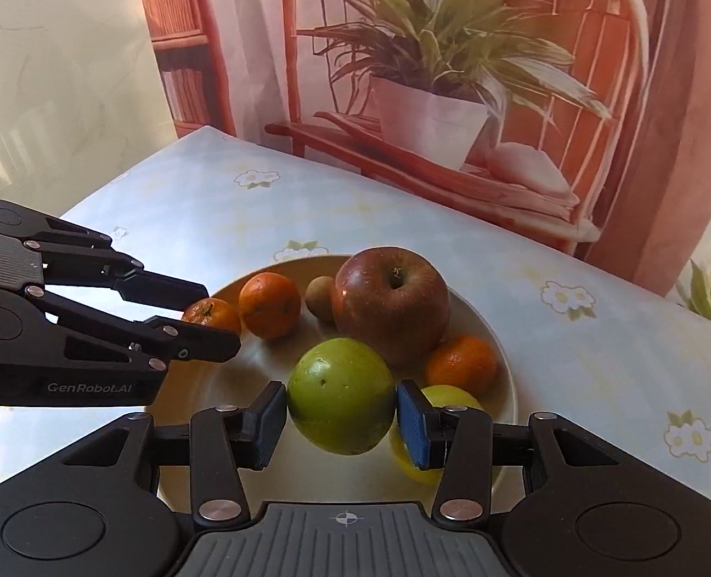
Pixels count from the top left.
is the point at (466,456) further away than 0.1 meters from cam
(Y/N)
N
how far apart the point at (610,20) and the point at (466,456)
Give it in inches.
14.1 inches
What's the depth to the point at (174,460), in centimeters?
8.2 centimeters
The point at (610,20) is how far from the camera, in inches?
9.3 inches
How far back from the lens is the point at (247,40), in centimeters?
46.9 centimeters
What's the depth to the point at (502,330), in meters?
0.256 meters
